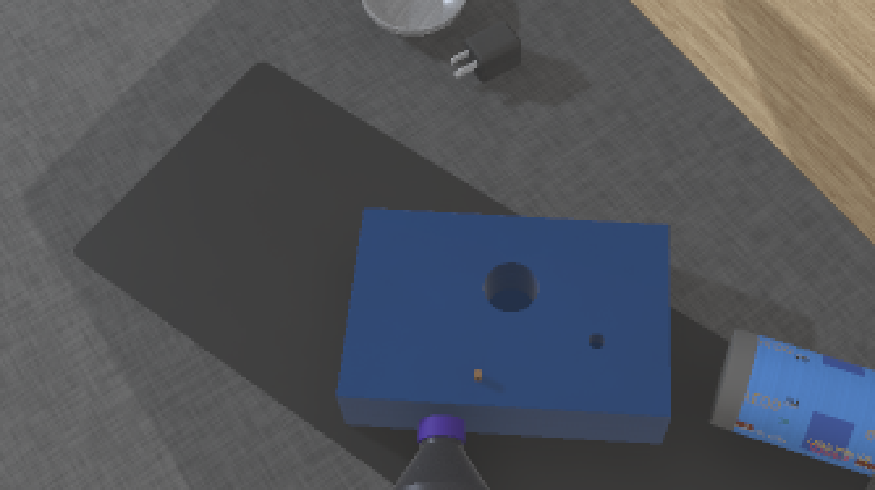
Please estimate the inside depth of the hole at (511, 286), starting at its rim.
roughly 0.043 m
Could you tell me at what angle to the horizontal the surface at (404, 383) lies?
roughly 0 degrees
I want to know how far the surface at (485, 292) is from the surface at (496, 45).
roughly 0.210 m
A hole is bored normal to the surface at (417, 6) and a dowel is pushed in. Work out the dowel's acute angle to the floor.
roughly 90 degrees
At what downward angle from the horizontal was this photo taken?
roughly 63 degrees
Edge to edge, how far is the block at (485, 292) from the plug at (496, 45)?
roughly 0.142 m
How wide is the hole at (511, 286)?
roughly 0.037 m
